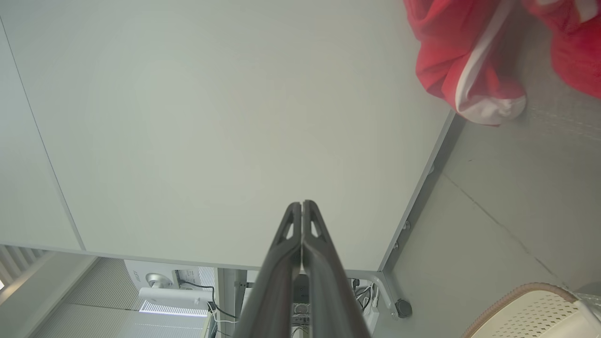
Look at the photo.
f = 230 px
Taking depth into account, what's the distance between the point at 149,106 and the point at 430,142? Answer in a sentence.
The actual distance between the point at 149,106 and the point at 430,142 is close to 32.0 inches.

What distance is there between the point at 514,248 and the point at 46,305? Answer in a sentence.
The point at 514,248 and the point at 46,305 are 135.8 inches apart.

Which is closer to the camera if you compare the point at 407,163 and the point at 46,305? Answer in a sentence.
Of the point at 407,163 and the point at 46,305, the shallower in depth is the point at 407,163.

Which has the lower depth value, the point at 149,106 or the point at 514,248? Answer in a sentence.
Comparing how far the point at 149,106 and the point at 514,248 are from the camera, the nearer is the point at 514,248.

What's the depth of the point at 430,142 in this frame? Answer in a sentence.
Judging by eye, the point at 430,142 is 27.6 inches from the camera.

Along the viewing direction, how far away is the point at 339,136? Answer in a sentence.
The point at 339,136 appears at a camera distance of 26.8 inches.

What's the length of the vector from the point at 339,136 to the point at 407,163? Answer in a sentence.
The point at 339,136 and the point at 407,163 are 9.6 inches apart.

Depth reading at the point at 234,30? Answer in a sentence.
Measured from the camera, the point at 234,30 is 21.2 inches away.

